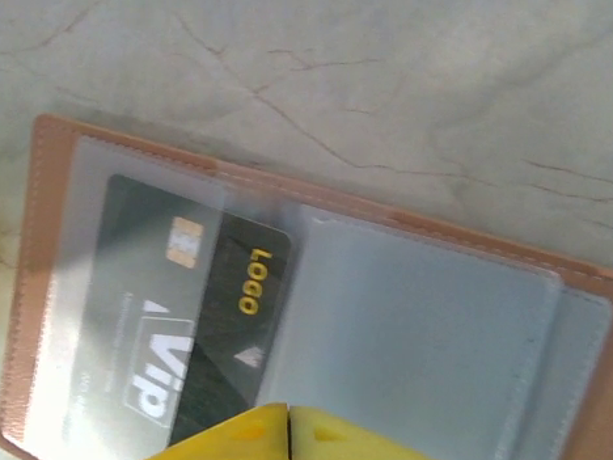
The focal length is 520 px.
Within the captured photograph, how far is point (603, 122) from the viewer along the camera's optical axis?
0.103 m

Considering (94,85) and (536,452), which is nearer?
(536,452)

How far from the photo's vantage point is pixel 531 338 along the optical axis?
0.355ft

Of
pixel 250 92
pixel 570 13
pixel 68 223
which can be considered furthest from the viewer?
pixel 68 223

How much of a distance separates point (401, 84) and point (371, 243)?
3.6 centimetres

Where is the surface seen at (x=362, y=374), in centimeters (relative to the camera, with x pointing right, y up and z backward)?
(1.3, -3.4, -12.0)

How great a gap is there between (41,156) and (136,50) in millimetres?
44

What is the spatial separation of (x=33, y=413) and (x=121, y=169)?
0.084m

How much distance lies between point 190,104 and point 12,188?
0.067 meters

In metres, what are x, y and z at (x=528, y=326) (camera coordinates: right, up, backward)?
(0.046, -0.020, -0.108)

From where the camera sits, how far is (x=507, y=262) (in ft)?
0.357

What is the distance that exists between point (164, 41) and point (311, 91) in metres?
0.043

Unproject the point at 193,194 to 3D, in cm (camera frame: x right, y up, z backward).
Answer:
(-2.9, 0.9, -13.2)

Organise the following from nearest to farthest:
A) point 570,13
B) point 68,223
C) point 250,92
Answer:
point 570,13, point 250,92, point 68,223

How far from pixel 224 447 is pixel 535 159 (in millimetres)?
81

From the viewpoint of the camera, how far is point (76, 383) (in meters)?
0.149

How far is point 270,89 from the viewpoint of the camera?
124 millimetres

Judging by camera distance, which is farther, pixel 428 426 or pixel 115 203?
pixel 115 203

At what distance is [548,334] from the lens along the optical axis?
0.352ft

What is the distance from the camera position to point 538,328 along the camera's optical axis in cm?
10.8

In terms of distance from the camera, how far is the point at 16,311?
6.11 inches

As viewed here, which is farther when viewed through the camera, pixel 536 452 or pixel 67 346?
pixel 67 346

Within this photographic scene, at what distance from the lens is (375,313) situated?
4.66 inches
